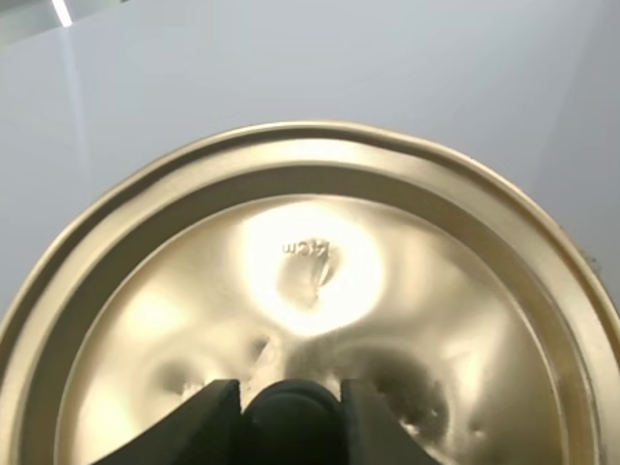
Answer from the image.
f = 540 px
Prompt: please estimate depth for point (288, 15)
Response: Roughly 0.558 m.

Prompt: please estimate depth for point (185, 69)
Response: Roughly 0.527 m.

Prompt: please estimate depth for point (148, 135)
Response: Roughly 0.515 m.

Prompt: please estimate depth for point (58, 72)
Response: Roughly 0.500 m.

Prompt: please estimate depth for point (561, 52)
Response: Roughly 0.638 m.

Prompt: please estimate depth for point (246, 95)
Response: Roughly 0.540 m.

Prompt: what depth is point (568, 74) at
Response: Roughly 0.639 m.

